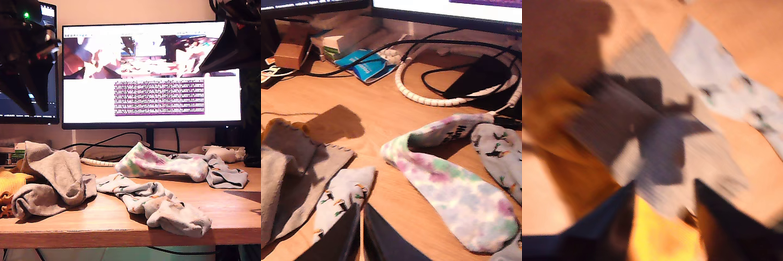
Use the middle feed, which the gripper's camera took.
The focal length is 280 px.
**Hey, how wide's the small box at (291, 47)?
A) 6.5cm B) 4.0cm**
A) 6.5cm

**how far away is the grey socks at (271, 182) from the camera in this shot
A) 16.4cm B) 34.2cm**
B) 34.2cm

